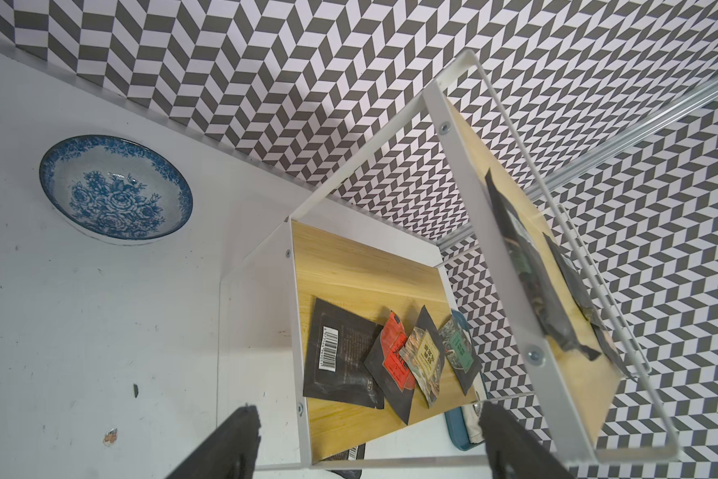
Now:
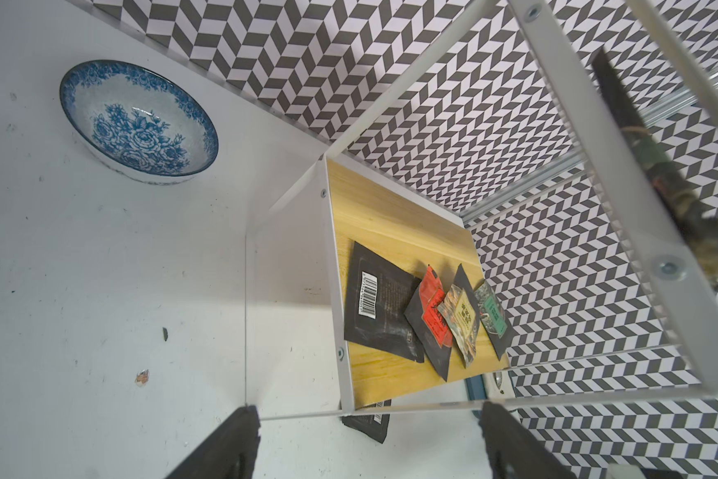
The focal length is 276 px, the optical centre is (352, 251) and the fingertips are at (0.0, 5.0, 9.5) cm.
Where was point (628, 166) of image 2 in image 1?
[508, 270]
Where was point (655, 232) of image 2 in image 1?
[526, 326]
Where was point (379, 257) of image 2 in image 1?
[341, 309]
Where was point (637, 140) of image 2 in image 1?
[511, 250]
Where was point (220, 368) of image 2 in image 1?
[190, 420]
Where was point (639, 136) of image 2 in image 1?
[511, 247]
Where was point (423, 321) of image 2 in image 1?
[384, 367]
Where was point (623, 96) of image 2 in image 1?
[504, 211]
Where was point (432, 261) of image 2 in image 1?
[396, 305]
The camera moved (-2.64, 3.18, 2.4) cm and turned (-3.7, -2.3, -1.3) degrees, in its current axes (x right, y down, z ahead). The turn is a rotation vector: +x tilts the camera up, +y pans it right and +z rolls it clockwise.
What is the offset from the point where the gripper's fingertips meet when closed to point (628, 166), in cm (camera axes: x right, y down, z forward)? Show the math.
Same point in image 1: (508, 270)
Lens distortion: small
With the camera's turn undone = (508, 270) rotated by (3.7, 2.3, 1.3) degrees = (522, 256)
Disparity in x = 522 - 628 = -106 px
Pixels from centre = 522 - 352 = 170 px
Depth = (focal length * move right - pixels from centre * move ahead) / disparity = (276 * (-2.64) - 170 * 2.4) / (-106) = (-728.64 - 408) / (-106) = -1136.64 / (-106) = 10.7 cm
Right of the camera = (x - centre x) * depth / focal length = (628 - 352) * 10.7 / 276 = 10.7 cm
Down from the camera = (y - centre y) * depth / focal length = (166 - 251) * 10.7 / 276 = -3.3 cm
From the fingertips = (right, down, depth) - fingertips = (10.7, -3.3, 10.7) - (0.0, 5.0, 9.5) = (10.7, -8.3, 1.2) cm
Between the fingers? no
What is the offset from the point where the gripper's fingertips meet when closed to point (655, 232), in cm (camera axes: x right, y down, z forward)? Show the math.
Same point in image 1: (526, 326)
Lens distortion: small
With the camera's turn undone = (526, 326) rotated by (3.7, 2.3, 1.3) degrees = (537, 313)
Disparity in x = 537 - 655 = -118 px
Pixels from centre = 537 - 352 = 185 px
Depth = (focal length * move right - pixels from centre * move ahead) / disparity = (276 * (-2.64) - 185 * 2.4) / (-118) = (-728.64 - 444) / (-118) = -1172.64 / (-118) = 9.9 cm
Right of the camera = (x - centre x) * depth / focal length = (655 - 352) * 9.9 / 276 = 10.9 cm
Down from the camera = (y - centre y) * depth / focal length = (232 - 251) * 9.9 / 276 = -0.7 cm
From the fingertips = (right, down, depth) - fingertips = (10.9, -0.7, 9.9) - (0.0, 5.0, 9.5) = (10.9, -5.7, 0.4) cm
Between the fingers? no
